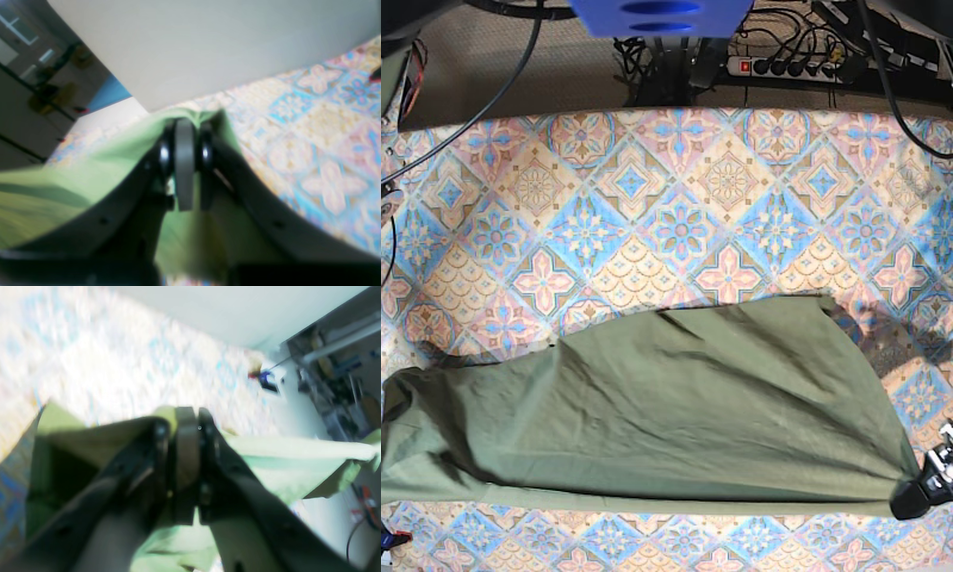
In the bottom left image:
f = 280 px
The distance between the lens and the point at (73, 374) is 0.42 m.
The difference in camera distance, the point at (180, 389) minus the point at (17, 317), is 0.19 m.
The range from the camera to the point at (27, 406) is 0.36 m.
In the real scene, the point at (27, 406) and the point at (8, 500) are separated by 0.12 m, point to point.
The straight-line distance between the point at (17, 317) and the point at (112, 420) is 0.20 m.
